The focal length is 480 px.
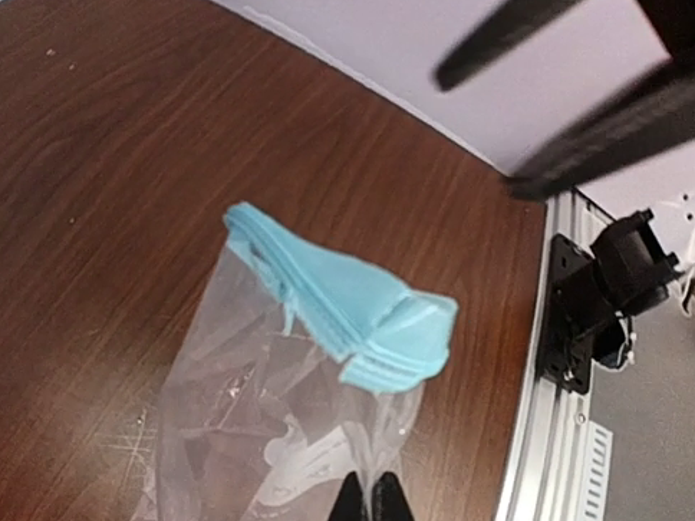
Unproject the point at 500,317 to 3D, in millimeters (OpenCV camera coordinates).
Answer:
(149, 57, 455)

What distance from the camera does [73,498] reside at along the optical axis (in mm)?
244

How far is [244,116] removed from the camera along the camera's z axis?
458 millimetres

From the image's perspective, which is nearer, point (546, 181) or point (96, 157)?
point (546, 181)

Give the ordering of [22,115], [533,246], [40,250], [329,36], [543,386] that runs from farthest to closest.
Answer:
1. [329,36]
2. [533,246]
3. [543,386]
4. [22,115]
5. [40,250]

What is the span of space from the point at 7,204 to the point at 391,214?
0.346m

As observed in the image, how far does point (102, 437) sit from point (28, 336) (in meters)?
0.086

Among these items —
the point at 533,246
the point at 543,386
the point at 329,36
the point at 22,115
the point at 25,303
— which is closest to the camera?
the point at 25,303

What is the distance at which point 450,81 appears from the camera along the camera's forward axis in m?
0.075

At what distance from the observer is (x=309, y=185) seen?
445mm

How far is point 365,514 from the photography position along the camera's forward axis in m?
0.079

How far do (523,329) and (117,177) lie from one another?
1.324ft

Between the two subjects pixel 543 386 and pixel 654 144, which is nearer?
pixel 654 144

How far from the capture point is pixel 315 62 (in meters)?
0.550

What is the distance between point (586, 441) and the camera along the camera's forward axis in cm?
41.4

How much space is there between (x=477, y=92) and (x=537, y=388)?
0.355 m

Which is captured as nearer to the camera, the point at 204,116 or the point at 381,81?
the point at 204,116

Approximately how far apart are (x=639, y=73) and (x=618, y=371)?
0.348 meters

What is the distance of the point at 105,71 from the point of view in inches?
16.51

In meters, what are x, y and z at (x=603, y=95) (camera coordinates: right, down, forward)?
(0.304, -0.195, 0.496)

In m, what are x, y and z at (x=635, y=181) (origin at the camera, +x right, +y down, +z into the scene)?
(0.406, -0.109, 0.593)

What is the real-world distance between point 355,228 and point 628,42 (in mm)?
378

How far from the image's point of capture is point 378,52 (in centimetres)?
56.2
